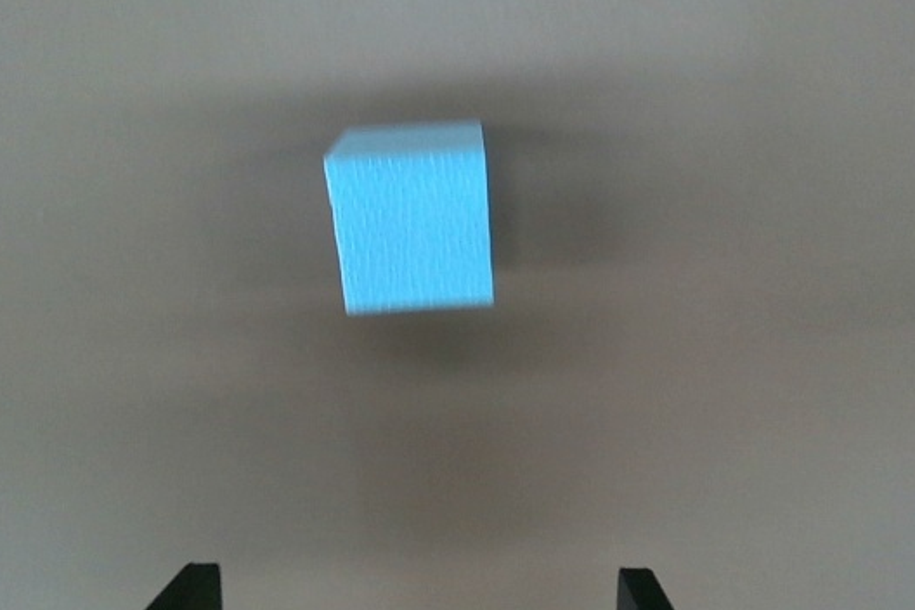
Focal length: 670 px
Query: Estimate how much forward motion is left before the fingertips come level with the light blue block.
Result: 9.5 cm
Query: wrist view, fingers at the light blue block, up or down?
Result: Up
